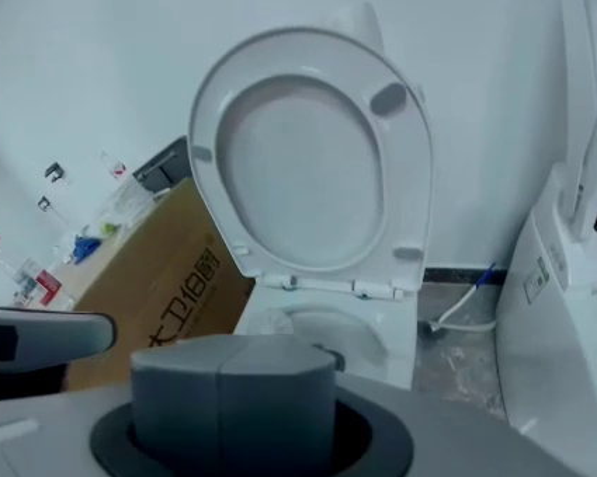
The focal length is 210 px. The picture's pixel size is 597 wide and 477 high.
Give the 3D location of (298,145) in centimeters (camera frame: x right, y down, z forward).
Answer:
(0.3, -12.3, 27.4)

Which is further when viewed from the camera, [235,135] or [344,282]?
[344,282]

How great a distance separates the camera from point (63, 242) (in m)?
1.115

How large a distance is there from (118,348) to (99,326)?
38.5 centimetres

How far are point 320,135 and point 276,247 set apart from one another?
212 millimetres

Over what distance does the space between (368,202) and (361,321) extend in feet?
0.762

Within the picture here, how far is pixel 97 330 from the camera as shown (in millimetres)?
86

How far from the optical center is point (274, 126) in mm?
266

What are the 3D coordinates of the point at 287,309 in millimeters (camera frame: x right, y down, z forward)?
(-22, 156, 452)

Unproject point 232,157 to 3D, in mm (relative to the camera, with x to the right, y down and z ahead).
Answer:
(-97, -127, 309)

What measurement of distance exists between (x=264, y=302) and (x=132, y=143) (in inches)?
31.64

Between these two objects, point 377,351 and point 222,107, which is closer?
point 222,107

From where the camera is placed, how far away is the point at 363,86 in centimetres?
20.1

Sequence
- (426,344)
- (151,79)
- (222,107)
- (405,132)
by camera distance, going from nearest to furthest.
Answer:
(405,132)
(222,107)
(151,79)
(426,344)

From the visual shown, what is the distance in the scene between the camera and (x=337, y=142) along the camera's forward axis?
10.16 inches

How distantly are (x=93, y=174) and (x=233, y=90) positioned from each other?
1.195 metres

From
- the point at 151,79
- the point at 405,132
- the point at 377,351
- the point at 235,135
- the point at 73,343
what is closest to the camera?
the point at 73,343

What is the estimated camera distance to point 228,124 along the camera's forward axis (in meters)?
0.270

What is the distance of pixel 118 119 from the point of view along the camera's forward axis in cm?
58.3

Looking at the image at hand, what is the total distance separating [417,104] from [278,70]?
150 mm

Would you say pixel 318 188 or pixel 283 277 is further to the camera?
pixel 283 277

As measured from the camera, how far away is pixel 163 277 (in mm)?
444

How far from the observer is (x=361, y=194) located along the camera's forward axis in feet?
0.952
